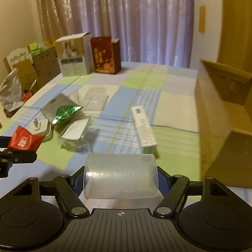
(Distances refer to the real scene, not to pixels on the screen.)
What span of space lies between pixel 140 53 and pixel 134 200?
4.982ft

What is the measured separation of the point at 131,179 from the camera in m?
0.116

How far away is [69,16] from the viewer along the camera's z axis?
1222mm

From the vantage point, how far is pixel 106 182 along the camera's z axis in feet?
0.372

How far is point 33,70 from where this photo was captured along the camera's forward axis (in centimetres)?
97.3

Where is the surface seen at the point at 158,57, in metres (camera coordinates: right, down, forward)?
(0.347, -0.720, 1.392)

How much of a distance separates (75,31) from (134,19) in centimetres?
67.0

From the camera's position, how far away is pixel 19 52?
1.066 metres

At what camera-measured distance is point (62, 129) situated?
0.345 metres

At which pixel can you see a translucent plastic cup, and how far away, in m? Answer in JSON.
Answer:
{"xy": [120, 175], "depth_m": 0.118}

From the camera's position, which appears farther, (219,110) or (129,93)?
(129,93)

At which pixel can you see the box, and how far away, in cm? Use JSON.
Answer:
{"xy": [224, 124], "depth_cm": 16.4}

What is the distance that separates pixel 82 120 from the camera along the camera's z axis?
11.97 inches

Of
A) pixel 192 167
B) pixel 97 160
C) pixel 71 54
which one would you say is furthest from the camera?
pixel 71 54

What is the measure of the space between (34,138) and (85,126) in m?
0.119

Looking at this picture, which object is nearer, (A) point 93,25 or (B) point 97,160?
(B) point 97,160

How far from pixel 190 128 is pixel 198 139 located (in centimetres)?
3.8

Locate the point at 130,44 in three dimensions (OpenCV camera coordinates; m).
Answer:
(0.055, -0.855, 1.357)

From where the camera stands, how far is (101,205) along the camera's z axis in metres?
0.204
